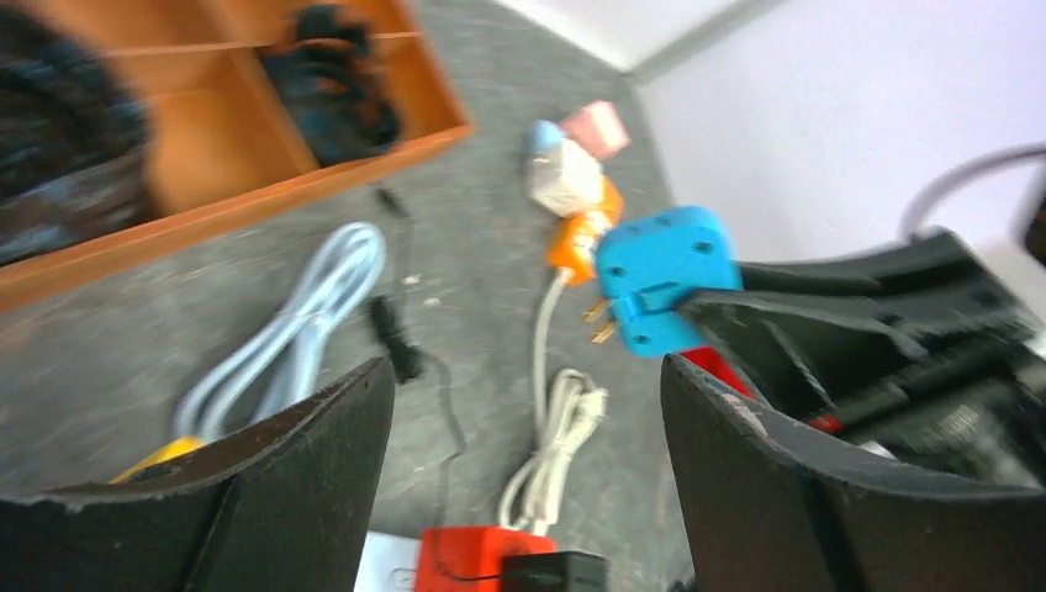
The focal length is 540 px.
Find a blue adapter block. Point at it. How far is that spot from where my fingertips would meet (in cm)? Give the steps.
Where the fingertips would meet: pixel (524, 364), depth ≈ 14.9 cm
Blue adapter block: pixel (663, 255), depth ≈ 21.8 cm
Ahead = object depth − fingertip depth = 21.8 − 14.9 = 6.9 cm
Right of the fingertips ≈ 5.6 cm
Down from the fingertips ≈ -3.6 cm
Straight-line distance = √(ahead² + right² + down²) = √(6.9² + 5.6² + (-3.6)²) = 9.6 cm
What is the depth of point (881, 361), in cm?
22.1
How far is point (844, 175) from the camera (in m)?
0.786
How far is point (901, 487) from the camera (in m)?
0.058
